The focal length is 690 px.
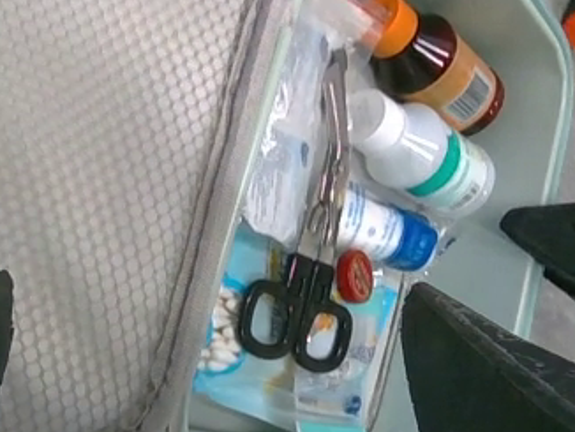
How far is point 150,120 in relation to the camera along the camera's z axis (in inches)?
7.28

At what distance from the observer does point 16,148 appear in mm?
163

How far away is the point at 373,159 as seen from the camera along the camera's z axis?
322 millimetres

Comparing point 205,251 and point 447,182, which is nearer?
point 205,251

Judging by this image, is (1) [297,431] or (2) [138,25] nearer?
(2) [138,25]

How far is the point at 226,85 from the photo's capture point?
0.650 ft

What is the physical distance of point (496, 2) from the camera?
1.103 feet

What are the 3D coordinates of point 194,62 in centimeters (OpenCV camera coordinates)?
(-2.6, -4.3, 19.1)

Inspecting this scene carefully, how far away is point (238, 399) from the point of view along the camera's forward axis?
0.296 metres

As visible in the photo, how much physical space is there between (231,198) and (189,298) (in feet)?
0.101

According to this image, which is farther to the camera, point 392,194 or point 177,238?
point 392,194

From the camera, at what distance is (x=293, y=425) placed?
0.312m

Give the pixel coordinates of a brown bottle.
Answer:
[440,66]

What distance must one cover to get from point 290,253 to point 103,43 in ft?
0.496

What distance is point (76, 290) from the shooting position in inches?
6.87

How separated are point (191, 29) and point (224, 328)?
13.0 cm

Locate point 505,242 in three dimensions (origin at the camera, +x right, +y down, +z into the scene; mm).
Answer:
(116, 14, 379)

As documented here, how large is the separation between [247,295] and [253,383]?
1.73 inches
